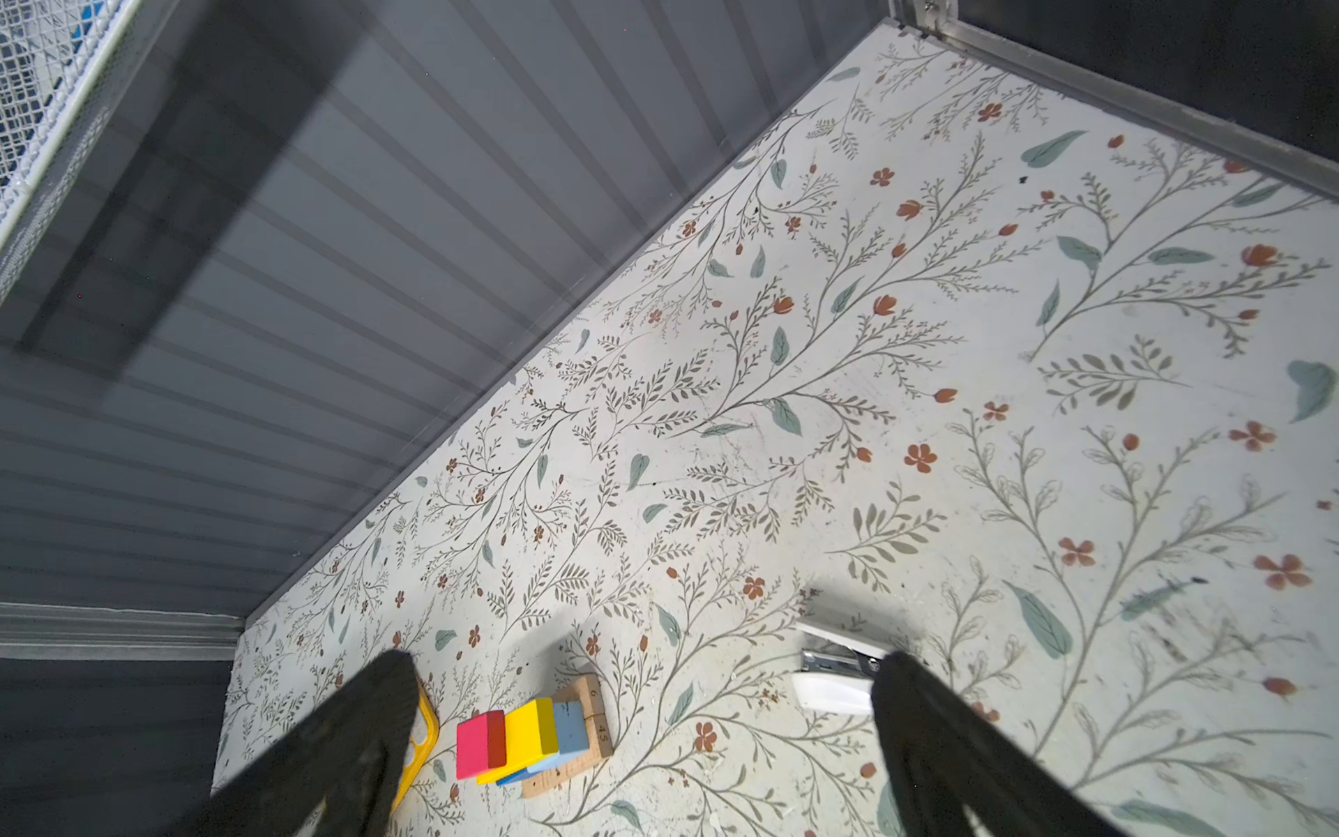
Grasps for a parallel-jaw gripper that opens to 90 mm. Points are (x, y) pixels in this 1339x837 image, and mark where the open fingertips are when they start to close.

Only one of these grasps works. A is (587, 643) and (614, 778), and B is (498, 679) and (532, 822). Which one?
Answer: B

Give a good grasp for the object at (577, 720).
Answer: [[510, 693], [519, 801]]

